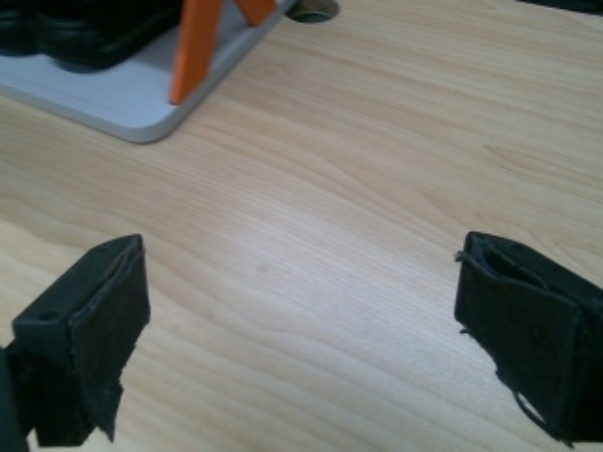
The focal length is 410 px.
**Point to an orange post, then give the depth in centimeters.**
<193, 44>, 25.1 cm

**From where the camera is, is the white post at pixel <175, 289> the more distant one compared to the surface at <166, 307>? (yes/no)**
Not in this picture.

